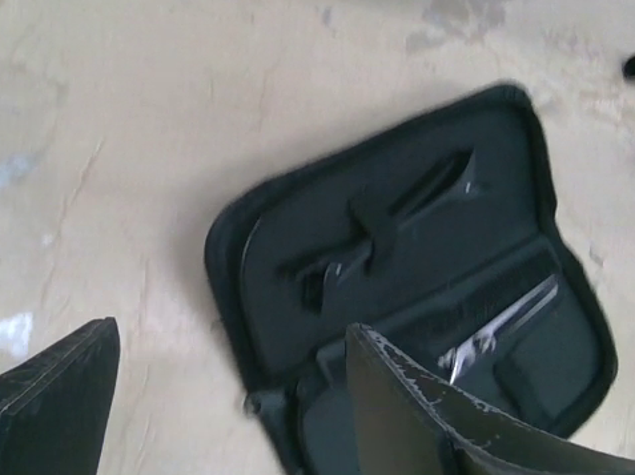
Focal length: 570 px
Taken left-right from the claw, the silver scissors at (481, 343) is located 5.0 inches to the right.
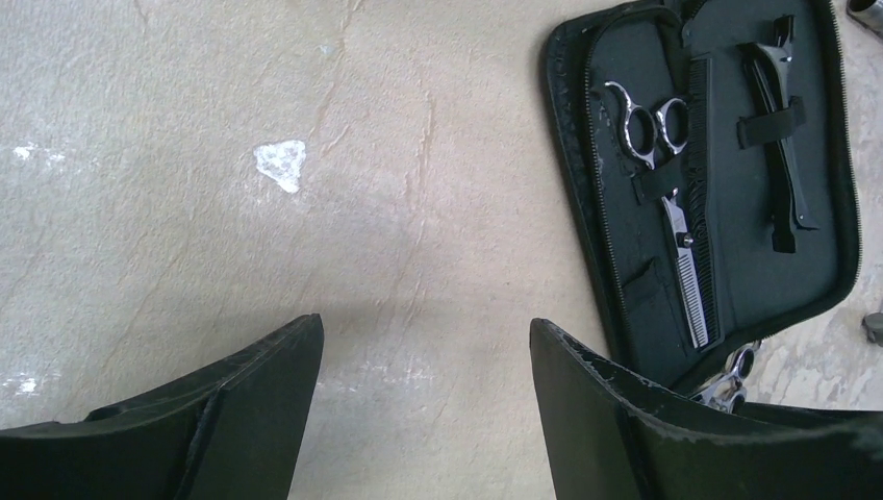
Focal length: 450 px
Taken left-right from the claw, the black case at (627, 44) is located 3.7 inches to the right.
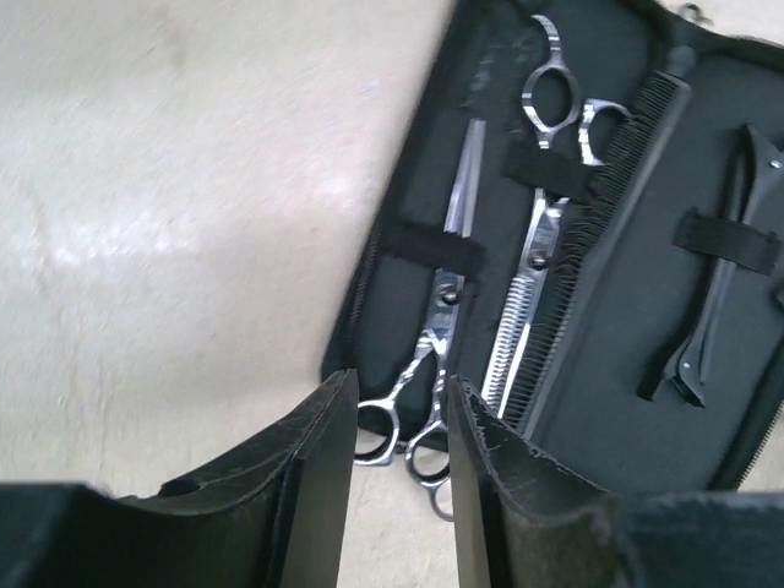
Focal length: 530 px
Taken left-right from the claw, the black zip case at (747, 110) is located 5.7 inches to the right.
